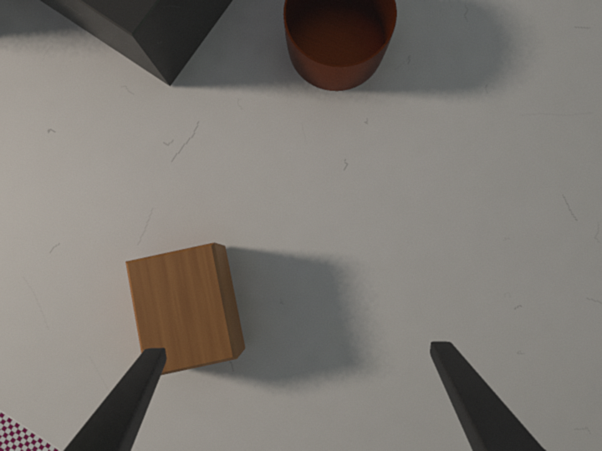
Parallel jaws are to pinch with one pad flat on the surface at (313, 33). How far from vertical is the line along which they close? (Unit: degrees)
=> 0
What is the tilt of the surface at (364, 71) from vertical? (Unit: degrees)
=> 1
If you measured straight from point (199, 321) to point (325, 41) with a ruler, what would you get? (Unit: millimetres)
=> 164
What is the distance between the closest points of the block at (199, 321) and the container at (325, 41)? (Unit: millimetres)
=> 100
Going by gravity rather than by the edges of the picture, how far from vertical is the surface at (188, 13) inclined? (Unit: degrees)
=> 0
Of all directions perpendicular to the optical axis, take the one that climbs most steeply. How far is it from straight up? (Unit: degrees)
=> 84
